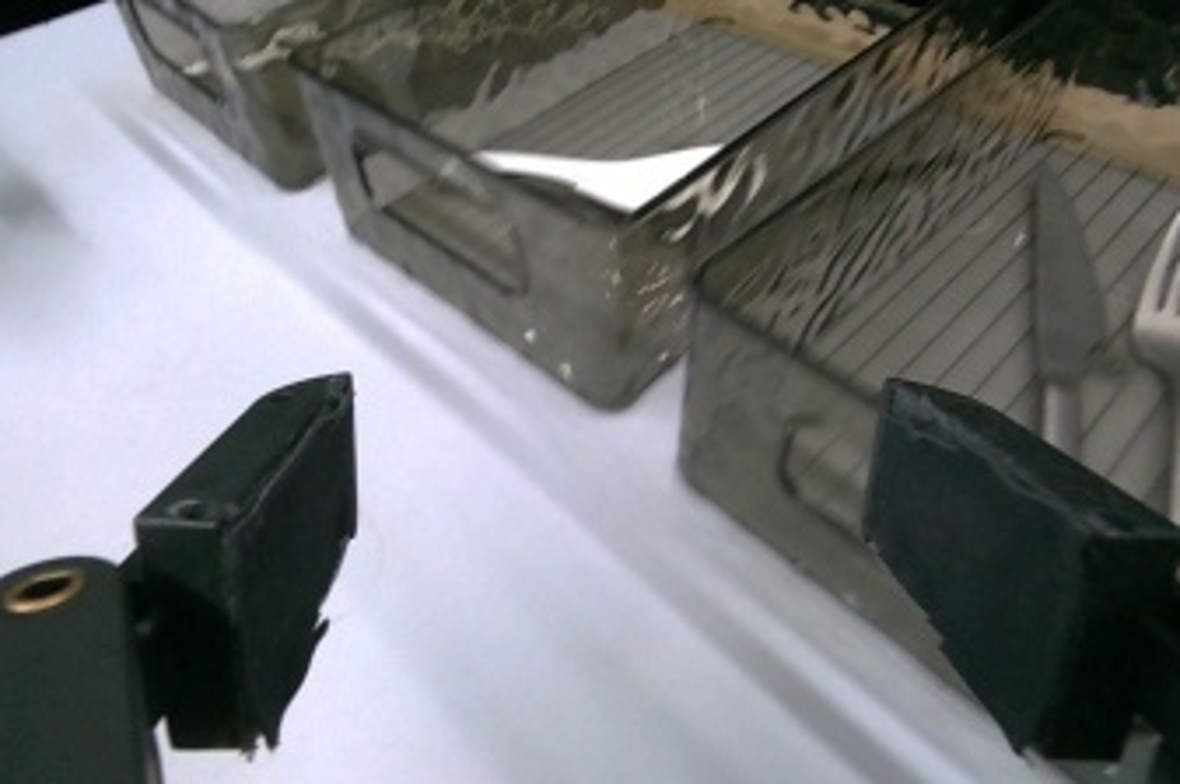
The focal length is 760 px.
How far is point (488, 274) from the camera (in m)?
0.248
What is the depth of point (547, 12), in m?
0.380
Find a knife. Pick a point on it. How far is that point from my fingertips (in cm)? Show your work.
Where the fingertips would meet: pixel (594, 422), depth ≈ 11.2 cm
Knife: pixel (1069, 292), depth ≈ 26.2 cm
Forward = object depth - fingertip depth = 26.2 - 11.2 = 15.0 cm
Right of the fingertips ≈ 17.7 cm
Down from the fingertips ≈ -3.4 cm
Straight-line distance = sqrt(forward^2 + right^2 + down^2) = sqrt(15.0^2 + 17.7^2 + (-3.4)^2) = 23.4 cm
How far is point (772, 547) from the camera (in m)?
0.209
